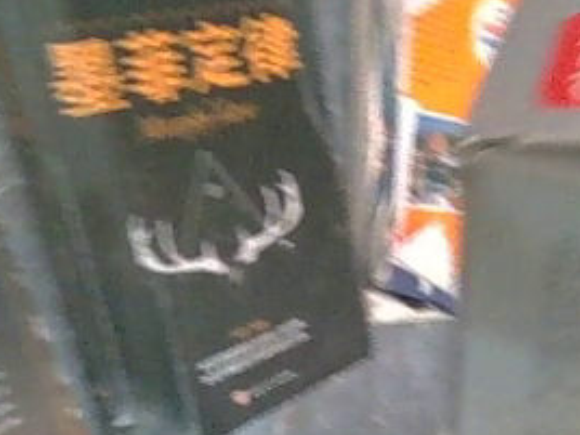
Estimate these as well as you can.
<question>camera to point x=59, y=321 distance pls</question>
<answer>34.9 centimetres.</answer>
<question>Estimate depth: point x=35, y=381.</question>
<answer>33.6 centimetres.</answer>
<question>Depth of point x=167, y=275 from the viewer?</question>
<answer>36.9 centimetres.</answer>
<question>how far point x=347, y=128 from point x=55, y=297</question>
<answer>18.2 centimetres.</answer>
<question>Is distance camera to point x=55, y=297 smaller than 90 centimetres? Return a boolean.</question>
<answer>True</answer>
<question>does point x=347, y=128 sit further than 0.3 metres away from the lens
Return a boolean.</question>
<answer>True</answer>
